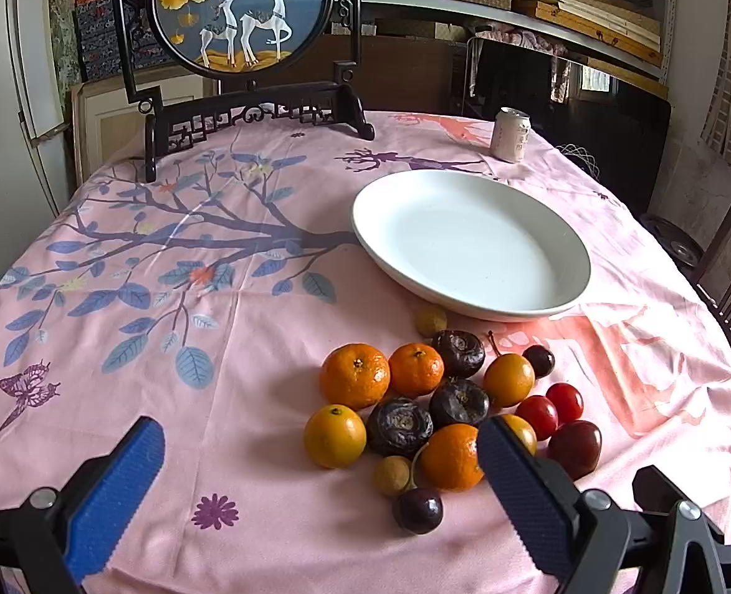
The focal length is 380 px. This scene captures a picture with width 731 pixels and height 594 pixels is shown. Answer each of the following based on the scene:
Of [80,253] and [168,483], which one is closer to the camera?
[168,483]

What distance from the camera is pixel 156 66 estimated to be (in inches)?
41.31

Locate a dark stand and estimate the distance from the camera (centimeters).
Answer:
[247, 14], 46.1 centimeters

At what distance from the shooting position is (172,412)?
0.739ft

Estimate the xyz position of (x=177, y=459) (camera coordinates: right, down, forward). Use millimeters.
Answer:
(-114, 101, 201)

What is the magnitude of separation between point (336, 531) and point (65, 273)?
37.6cm

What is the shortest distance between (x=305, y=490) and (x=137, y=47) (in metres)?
1.639

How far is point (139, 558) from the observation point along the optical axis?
0.144m

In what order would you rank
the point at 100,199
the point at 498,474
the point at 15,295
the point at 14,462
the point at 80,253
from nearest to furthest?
1. the point at 498,474
2. the point at 14,462
3. the point at 15,295
4. the point at 80,253
5. the point at 100,199

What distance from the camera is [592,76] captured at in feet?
6.764

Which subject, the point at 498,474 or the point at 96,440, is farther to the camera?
the point at 96,440

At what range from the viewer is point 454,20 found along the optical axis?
1148 millimetres

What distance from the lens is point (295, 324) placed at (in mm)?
297

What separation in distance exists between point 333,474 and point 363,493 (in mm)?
22

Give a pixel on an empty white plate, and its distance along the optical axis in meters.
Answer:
[472,244], 0.394 meters

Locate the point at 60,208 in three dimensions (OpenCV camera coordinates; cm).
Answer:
(-121.8, -37.8, 116.1)

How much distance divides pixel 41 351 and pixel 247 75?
1.672ft

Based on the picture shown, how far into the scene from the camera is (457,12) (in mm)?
1058

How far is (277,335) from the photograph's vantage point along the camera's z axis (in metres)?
0.287
